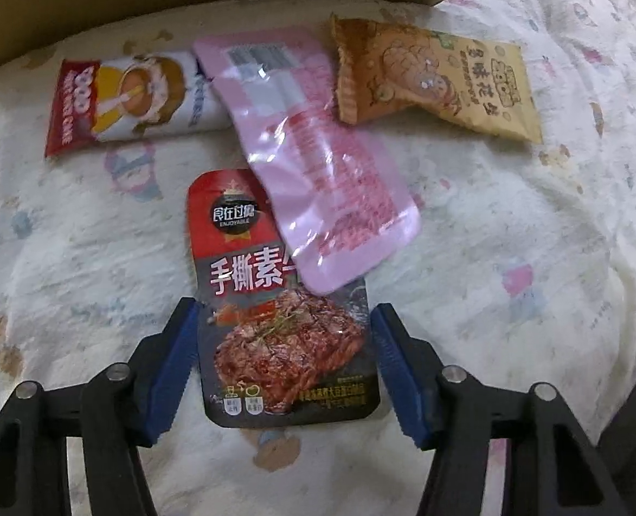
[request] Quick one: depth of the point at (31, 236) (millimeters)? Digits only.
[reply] 95
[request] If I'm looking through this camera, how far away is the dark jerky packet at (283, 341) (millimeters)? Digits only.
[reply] 109
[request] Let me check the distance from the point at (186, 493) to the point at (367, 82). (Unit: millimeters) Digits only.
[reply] 181
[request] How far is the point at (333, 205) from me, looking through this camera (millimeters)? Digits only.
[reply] 117
